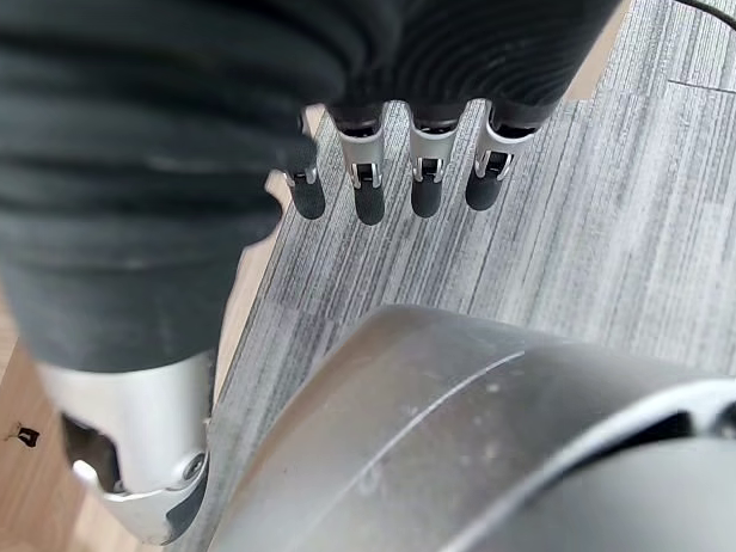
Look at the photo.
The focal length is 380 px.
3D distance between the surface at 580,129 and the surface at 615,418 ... 0.621 m
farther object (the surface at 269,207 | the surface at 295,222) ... The surface at 295,222
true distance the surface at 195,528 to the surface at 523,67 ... 0.704 m
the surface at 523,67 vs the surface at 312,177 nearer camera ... The surface at 523,67
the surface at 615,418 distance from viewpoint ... 0.089 m
